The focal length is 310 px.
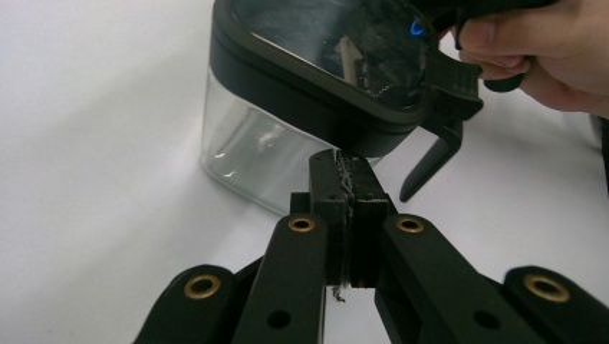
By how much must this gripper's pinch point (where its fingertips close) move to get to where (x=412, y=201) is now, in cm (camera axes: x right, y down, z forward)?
(5.6, 1.6, 7.9)

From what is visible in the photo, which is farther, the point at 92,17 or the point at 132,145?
the point at 92,17

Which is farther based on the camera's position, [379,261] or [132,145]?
[132,145]

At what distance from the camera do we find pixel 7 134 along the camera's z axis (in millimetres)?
136

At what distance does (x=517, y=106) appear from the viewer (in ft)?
0.954

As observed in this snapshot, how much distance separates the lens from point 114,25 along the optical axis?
0.611 feet

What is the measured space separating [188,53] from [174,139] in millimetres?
67

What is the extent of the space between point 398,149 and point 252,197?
0.351ft

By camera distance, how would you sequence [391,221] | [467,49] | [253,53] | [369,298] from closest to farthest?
1. [391,221]
2. [253,53]
3. [369,298]
4. [467,49]

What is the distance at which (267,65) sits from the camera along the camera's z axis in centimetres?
9.9

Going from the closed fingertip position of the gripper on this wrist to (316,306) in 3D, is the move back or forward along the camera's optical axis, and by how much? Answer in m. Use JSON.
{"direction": "back", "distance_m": 0.060}

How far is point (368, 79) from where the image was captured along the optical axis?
109 millimetres

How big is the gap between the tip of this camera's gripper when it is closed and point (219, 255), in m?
0.065

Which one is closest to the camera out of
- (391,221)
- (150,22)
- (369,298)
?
(391,221)

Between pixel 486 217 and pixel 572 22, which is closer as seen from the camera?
pixel 572 22

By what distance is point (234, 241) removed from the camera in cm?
14.3

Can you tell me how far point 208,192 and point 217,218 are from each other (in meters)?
0.014

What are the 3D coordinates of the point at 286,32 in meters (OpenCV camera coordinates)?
(-0.006, -0.047, 0.104)

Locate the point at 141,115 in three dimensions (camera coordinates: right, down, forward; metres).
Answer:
(-0.085, -0.030, 0.161)

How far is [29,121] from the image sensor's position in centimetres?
14.1

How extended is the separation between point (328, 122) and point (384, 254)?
53 mm

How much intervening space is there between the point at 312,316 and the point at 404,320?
29 millimetres

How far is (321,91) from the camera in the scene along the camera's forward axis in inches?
4.02

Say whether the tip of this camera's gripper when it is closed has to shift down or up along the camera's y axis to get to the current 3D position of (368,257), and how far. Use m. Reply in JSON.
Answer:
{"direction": "down", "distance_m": 0.021}

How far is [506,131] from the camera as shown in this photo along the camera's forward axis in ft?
0.863

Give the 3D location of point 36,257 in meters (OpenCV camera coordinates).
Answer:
(-0.101, 0.032, 0.116)

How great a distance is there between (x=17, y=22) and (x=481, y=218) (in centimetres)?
29.3
